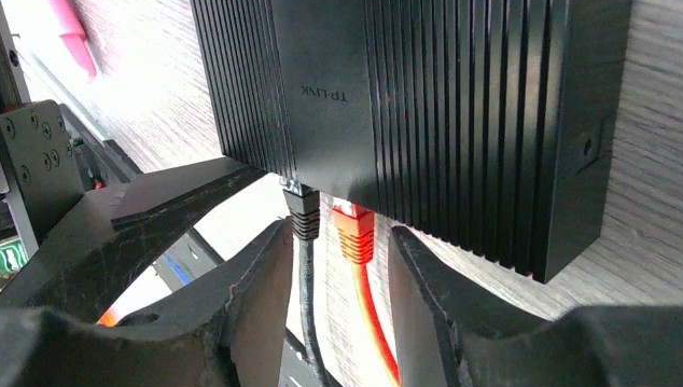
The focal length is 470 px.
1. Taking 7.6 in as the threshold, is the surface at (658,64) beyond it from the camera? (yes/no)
no
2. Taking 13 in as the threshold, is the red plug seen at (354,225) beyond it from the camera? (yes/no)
no
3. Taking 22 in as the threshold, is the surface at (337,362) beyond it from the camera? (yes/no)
no
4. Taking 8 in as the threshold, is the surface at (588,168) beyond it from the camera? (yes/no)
no
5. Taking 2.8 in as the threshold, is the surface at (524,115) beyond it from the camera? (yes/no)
yes
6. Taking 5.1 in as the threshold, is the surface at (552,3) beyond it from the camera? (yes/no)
no
